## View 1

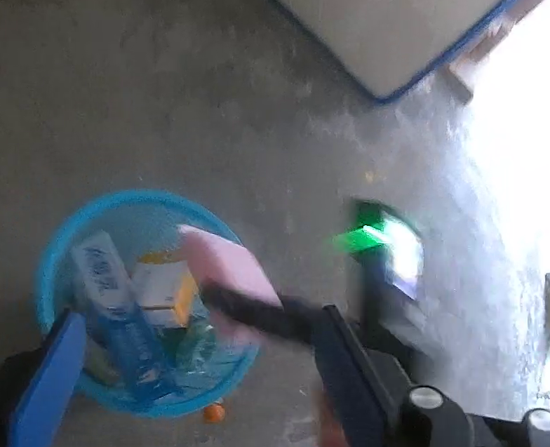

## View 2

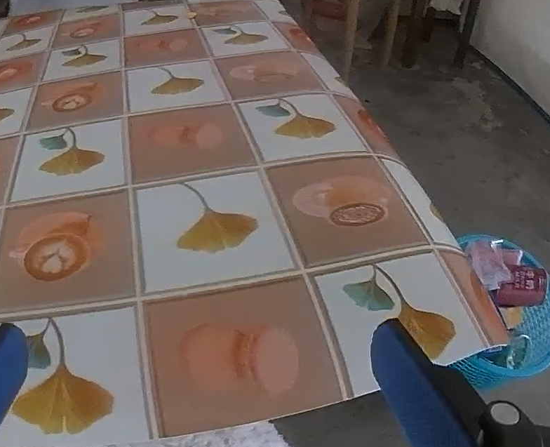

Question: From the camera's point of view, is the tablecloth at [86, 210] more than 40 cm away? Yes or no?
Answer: No.

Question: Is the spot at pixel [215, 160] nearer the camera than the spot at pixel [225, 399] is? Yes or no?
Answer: No.

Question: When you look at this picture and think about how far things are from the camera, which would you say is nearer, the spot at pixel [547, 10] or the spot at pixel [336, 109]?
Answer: The spot at pixel [336, 109].

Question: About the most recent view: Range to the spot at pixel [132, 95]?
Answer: 38.4 cm.

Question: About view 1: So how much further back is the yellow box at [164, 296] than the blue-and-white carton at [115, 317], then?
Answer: 6.2 cm.

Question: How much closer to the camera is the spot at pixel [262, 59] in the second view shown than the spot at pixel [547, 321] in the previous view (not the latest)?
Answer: 90.7 cm.

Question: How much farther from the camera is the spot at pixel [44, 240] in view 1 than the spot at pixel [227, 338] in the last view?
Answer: 36.9 cm.

